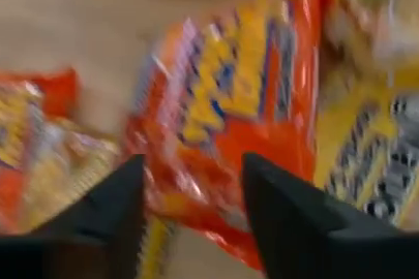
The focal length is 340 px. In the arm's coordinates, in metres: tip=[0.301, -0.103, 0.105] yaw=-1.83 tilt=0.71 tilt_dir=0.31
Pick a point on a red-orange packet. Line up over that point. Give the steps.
Red-orange packet: pixel (241, 108)
Spot straight below the gripper: (230, 171)
Offset right in the picture: about 0.005 m
Offset up in the picture: about 0.027 m
Picture right, in the arm's axes = (cos(yaw), sin(yaw)) = (cos(-1.83), sin(-1.83)) = (-0.256, -0.967)
Picture up, in the arm's axes = (-sin(yaw), cos(yaw)) = (0.967, -0.256)
Move = offset right * picture right + offset up * picture up = 0.005 * (-0.256, -0.967) + 0.027 * (0.967, -0.256) = (0.025, -0.012) m
Goal = tip + move = (0.301, -0.103) + (0.025, -0.012) = (0.326, -0.115) m
Length of the move = sqrt(0.025^2 + (-0.012)^2) = 0.028 m
Lined up already (within 0.02 m)? 0.028 >= 0.02, so no
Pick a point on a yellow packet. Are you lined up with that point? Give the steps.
Yellow packet: pixel (391, 145)
Spot straight below the gripper: (230, 171)
Offset right in the picture: about 0.073 m
Offset up in the picture: about 0.016 m
Picture right, in the arm's axes = (cos(yaw), sin(yaw)) = (cos(-1.83), sin(-1.83)) = (-0.256, -0.967)
Picture up, in the arm's axes = (-sin(yaw), cos(yaw)) = (0.967, -0.256)
Move = offset right * picture right + offset up * picture up = 0.073 * (-0.256, -0.967) + 0.016 * (0.967, -0.256) = (-0.003, -0.075) m
Goal = tip + move = (0.301, -0.103) + (-0.003, -0.075) = (0.298, -0.178) m
Length of the move = sqrt((-0.003)^2 + (-0.075)^2) = 0.075 m
Lined up (within 0.02 m)? 0.075 >= 0.02, so no
